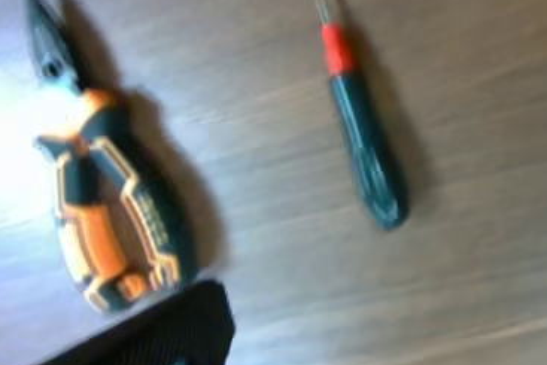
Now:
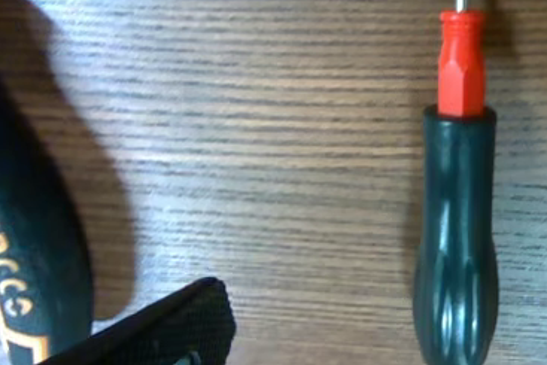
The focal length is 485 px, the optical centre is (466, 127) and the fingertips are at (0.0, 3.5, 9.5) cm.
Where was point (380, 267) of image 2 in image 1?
[342, 186]
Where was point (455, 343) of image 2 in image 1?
[377, 198]
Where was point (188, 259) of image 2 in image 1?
[243, 214]
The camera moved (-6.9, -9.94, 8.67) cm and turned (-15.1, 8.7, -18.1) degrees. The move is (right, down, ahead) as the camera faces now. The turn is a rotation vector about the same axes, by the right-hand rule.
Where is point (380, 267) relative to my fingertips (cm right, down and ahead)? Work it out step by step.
Match in image 1: (342, 186)
Lens distortion: small
With the camera's turn undone = (342, 186) rotated by (15.1, -8.7, 18.1) degrees = (266, 2)
Disparity in y = 2 − 267 = -265 px
Pixels from centre = 2 − 127 = -125 px
Depth = (focal length × move down − pixels from centre × move ahead) / disparity = (485 × (-9.94) − (-125) × 8.67) / (-265) = (-4820.9 − (-1083.75)) / (-265) = -3737.15 / (-265) = 14.1 cm
Right of the camera = (x − centre x) × depth / focal length = (380 − 466) × 14.1 / 485 = -2.5 cm
Down from the camera = (y − centre y) × depth / focal length = (267 − 127) × 14.1 / 485 = 4.1 cm
From the fingertips = (right, down, depth) − fingertips = (-2.5, 4.1, 14.1) − (0.0, 3.5, 9.5) = (-2.5, 0.6, 4.6) cm
If I closed now, would that point be between the fingertips? no
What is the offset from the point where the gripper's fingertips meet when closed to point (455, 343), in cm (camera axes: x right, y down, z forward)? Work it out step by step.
Match in image 1: (377, 198)
Lens distortion: small
With the camera's turn undone = (377, 198) rotated by (15.1, -8.7, 18.1) degrees = (300, 27)
Disparity in y = 27 − 343 = -316 px
Pixels from centre = 27 − 127 = -100 px
Depth = (focal length × move down − pixels from centre × move ahead) / disparity = (485 × (-9.94) − (-100) × 8.67) / (-316) = (-4820.9 − (-867)) / (-316) = -3953.9 / (-316) = 12.5 cm
Right of the camera = (x − centre x) × depth / focal length = (455 − 466) × 12.5 / 485 = -0.3 cm
Down from the camera = (y − centre y) × depth / focal length = (343 − 127) × 12.5 / 485 = 5.6 cm
From the fingertips = (right, down, depth) − fingertips = (-0.3, 5.6, 12.5) − (0.0, 3.5, 9.5) = (-0.3, 2.1, 3.0) cm
If I closed now, would that point be between the fingertips? no
